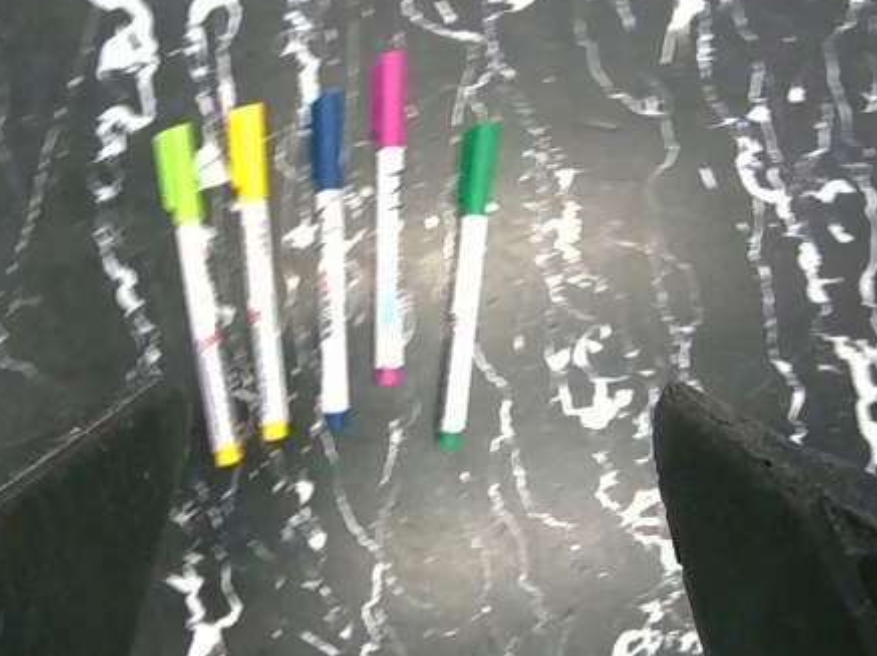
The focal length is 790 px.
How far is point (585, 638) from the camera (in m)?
0.347
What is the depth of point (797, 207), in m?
0.363
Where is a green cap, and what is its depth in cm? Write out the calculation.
Location: (173, 145)
Edge pixels: (171, 128), (185, 223)
Size in the image = √((185 − 171)² + (223 − 128)²) = 96 px
Real size ≈ 4.0 cm
Depth = focal length × real size / size in the image = 790 × 4.0 / 96 = 32.9 cm
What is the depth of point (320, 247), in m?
0.338
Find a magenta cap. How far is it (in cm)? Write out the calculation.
Location: (388, 79)
Edge pixels: (388, 53), (388, 145)
Size in the image = 145 − 53 = 92 px
Real size ≈ 4.0 cm
Depth = focal length × real size / size in the image = 790 × 4.0 / 92 = 34.3 cm
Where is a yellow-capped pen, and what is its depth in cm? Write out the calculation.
Location: (245, 129)
Edge pixels: (244, 107), (271, 439)
Size in the image = √((271 − 244)² + (439 − 107)²) = 333 px
Real size ≈ 13.9 cm
Depth = focal length × real size / size in the image = 790 × 13.9 / 333 = 33.0 cm
